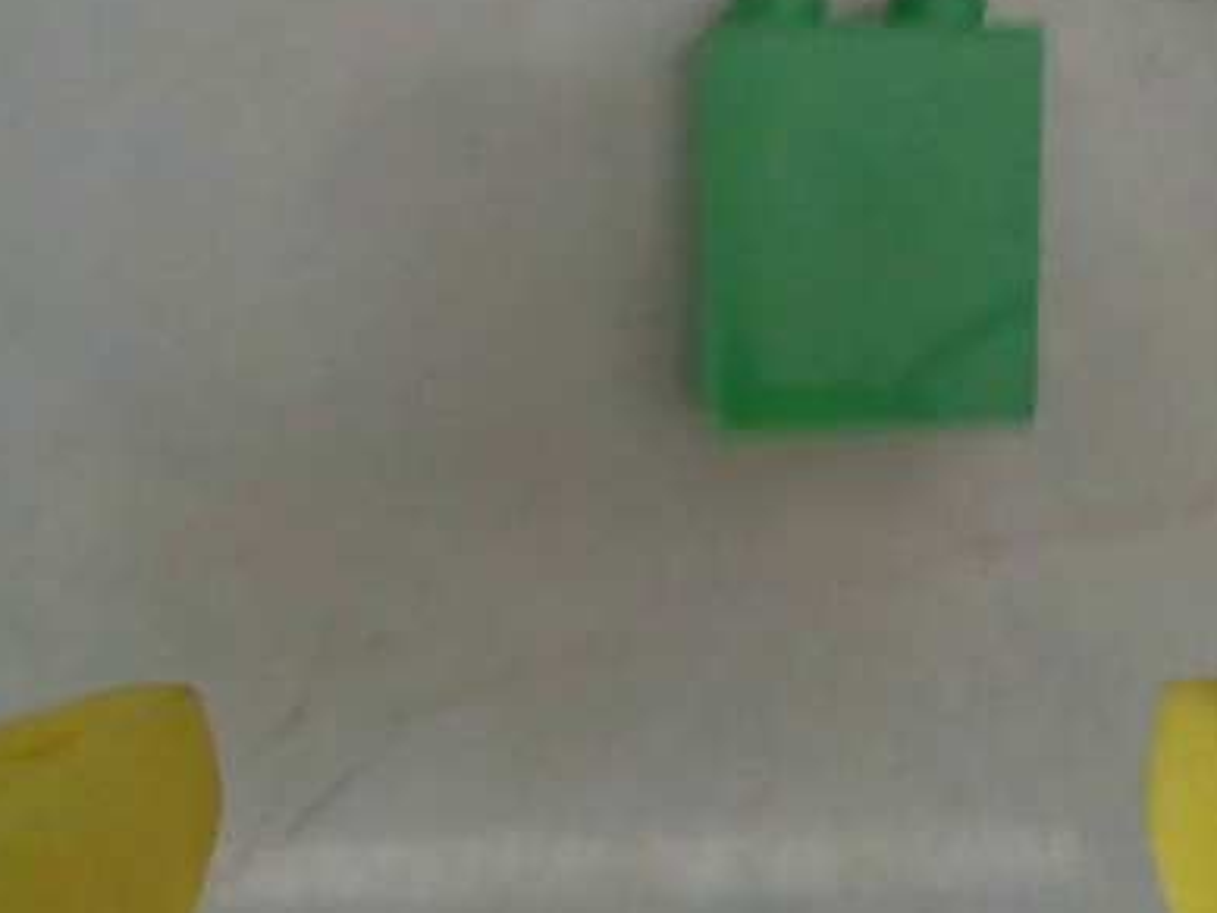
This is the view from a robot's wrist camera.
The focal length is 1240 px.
> Jaw opening for the green lego at pixel (864, 145) (centimetres)?
3.2 cm
> Work out how far the green lego at pixel (864, 145) is from the camera's viewpoint. Measure in centimetres.
11.3 cm
